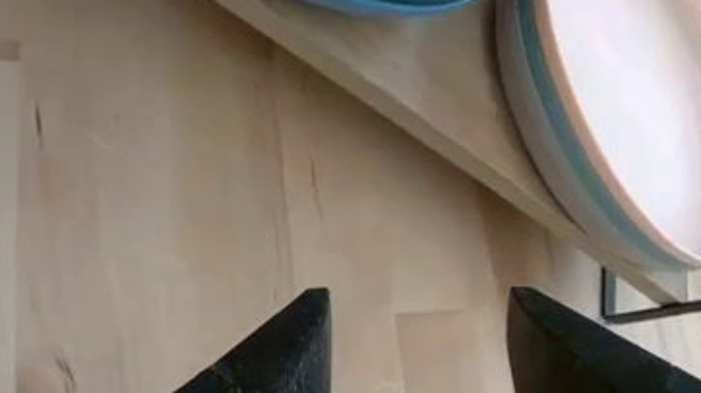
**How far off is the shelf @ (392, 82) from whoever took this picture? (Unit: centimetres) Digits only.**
23.2

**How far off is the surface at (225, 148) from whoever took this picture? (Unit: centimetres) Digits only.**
23.5

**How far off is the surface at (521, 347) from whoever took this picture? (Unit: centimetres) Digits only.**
9.7

